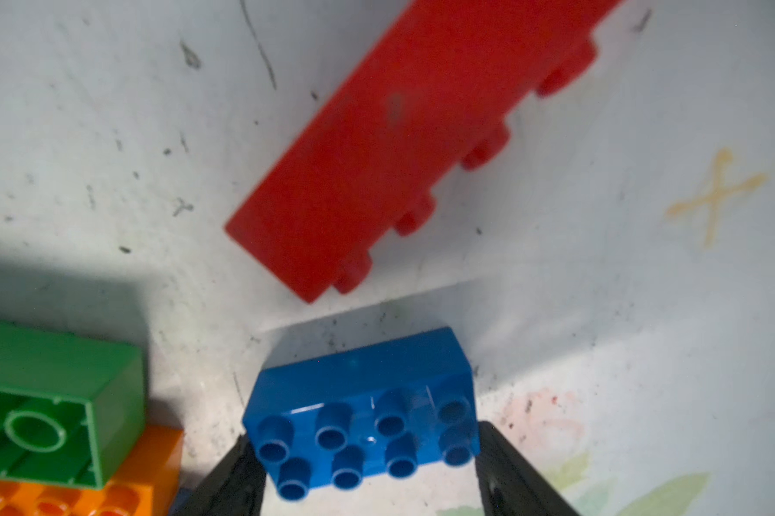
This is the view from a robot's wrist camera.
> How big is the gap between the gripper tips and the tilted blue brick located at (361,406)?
2.0 centimeters.
